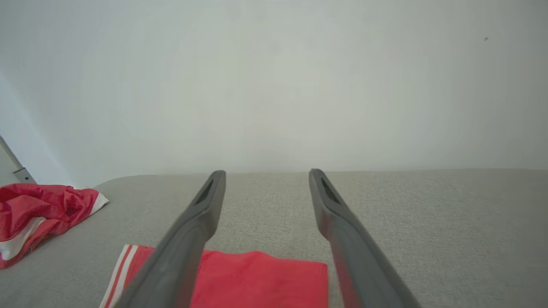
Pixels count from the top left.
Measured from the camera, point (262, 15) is 0.46 meters away.
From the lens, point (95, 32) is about 0.59 meters away.
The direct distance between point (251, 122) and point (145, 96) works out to 0.35 meters.
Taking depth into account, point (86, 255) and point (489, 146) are 0.79 meters apart.
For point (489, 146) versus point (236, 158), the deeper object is point (236, 158).
